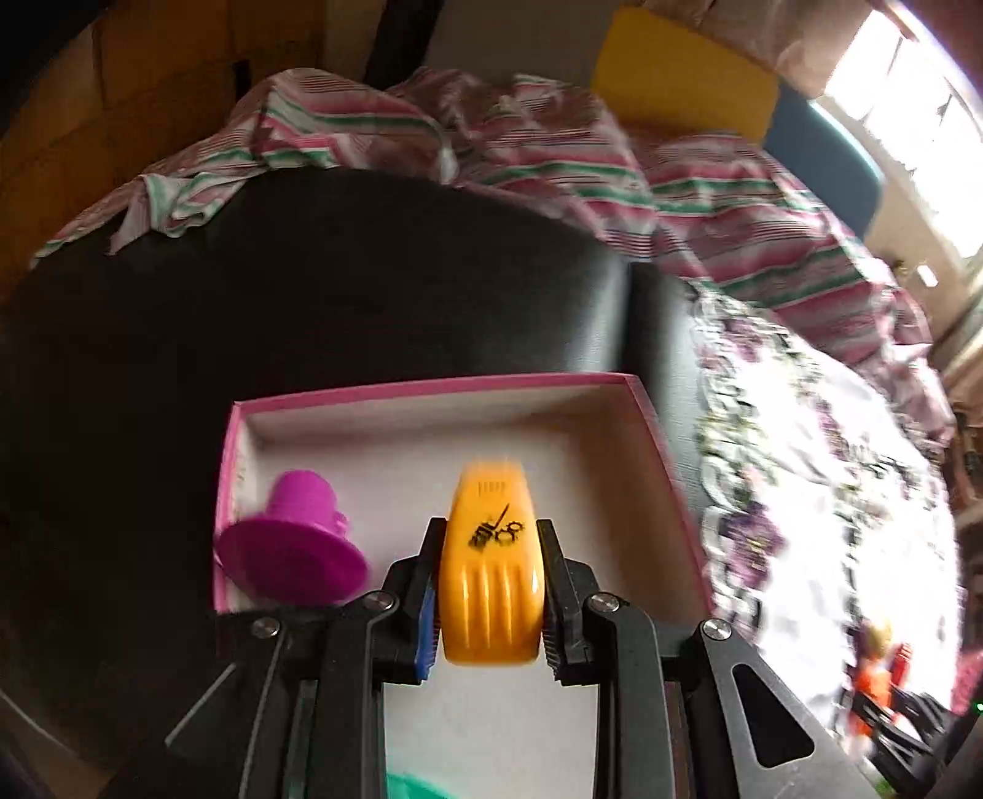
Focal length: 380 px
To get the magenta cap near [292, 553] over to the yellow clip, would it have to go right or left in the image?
Right
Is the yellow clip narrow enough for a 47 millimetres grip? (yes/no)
Yes
